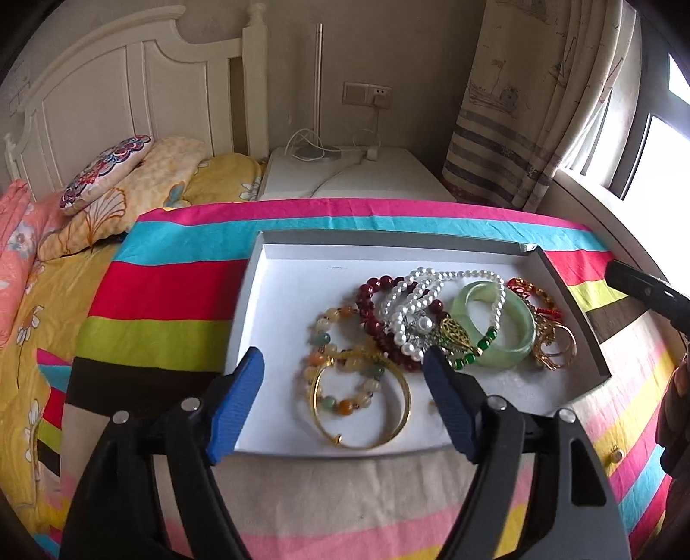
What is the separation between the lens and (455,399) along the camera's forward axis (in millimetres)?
79

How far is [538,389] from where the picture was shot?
0.508 ft

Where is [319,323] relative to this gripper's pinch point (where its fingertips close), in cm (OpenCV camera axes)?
(-1.6, -0.8, 4.7)

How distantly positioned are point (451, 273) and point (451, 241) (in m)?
0.031

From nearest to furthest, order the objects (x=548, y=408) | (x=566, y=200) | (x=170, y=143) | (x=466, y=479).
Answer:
(x=466, y=479) → (x=548, y=408) → (x=566, y=200) → (x=170, y=143)

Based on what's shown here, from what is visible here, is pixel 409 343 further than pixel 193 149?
No

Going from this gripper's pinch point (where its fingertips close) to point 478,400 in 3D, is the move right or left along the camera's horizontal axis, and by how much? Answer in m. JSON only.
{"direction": "right", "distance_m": 0.044}

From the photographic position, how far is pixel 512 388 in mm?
157

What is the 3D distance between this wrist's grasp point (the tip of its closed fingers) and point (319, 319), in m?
0.052

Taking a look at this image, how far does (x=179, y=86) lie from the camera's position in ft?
1.866

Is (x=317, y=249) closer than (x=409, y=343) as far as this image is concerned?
No

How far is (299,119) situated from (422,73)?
48.1cm

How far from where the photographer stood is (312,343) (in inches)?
6.91

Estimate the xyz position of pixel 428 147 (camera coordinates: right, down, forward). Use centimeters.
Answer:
(34.0, -54.6, 92.8)

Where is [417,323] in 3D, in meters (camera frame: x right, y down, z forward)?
(0.049, 0.026, 0.171)

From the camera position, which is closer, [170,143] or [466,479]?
[466,479]

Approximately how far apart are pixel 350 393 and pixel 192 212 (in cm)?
27.0

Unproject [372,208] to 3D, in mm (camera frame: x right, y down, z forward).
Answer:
(34, -88, 304)

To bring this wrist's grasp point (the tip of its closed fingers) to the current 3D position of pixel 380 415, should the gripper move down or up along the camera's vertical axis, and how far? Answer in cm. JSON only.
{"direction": "down", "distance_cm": 4.3}

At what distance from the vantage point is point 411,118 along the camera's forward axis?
83.7 cm

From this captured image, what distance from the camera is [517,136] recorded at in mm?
556

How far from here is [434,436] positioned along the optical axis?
0.135 m

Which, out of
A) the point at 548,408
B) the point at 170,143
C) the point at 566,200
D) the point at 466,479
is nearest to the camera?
the point at 466,479

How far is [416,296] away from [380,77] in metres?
0.895

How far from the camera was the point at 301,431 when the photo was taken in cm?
13.4

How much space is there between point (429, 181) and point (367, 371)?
708 mm

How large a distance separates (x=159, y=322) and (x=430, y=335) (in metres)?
0.206
